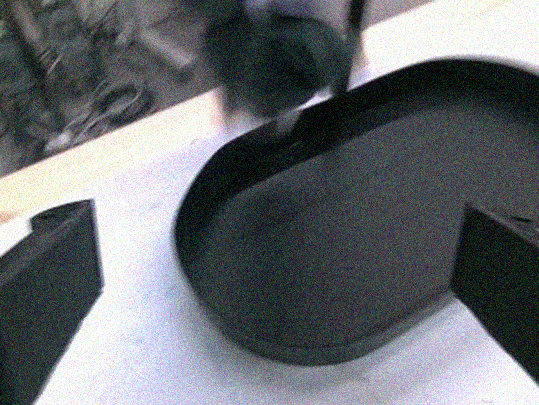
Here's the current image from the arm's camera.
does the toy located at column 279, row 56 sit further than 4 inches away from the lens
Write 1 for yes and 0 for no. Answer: 1
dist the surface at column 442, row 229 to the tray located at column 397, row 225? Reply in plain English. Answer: Estimated: 1.1 inches.
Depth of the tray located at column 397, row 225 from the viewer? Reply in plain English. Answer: Roughly 10.2 inches from the viewpoint.
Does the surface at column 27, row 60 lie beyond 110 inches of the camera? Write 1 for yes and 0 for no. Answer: 0
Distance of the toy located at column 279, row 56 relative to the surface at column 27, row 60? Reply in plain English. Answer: Just about 55.0 inches.
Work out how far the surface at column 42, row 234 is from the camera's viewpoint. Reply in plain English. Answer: 2.8 inches or so.
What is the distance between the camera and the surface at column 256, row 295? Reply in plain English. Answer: Its depth is about 9.0 inches.
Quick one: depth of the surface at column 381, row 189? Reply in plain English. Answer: About 11.0 inches.
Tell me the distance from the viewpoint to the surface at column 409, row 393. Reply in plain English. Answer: 7.7 inches, roughly.
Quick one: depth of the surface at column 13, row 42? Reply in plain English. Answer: It's roughly 43.6 inches from the lens.
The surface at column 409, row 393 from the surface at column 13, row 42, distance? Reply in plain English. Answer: My estimate is 53.9 inches.
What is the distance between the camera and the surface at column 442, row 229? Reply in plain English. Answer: About 10.0 inches from the camera.
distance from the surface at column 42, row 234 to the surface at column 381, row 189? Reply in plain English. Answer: It's about 9.5 inches.
